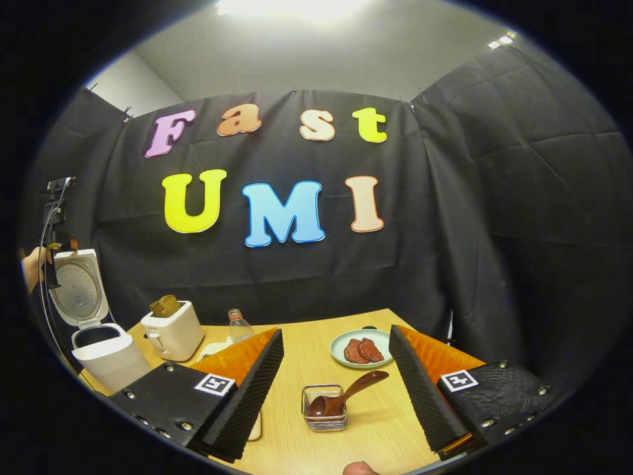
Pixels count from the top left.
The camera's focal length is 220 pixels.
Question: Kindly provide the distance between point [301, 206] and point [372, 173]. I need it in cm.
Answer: 38.9 centimetres

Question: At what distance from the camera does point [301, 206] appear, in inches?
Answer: 35.2 inches

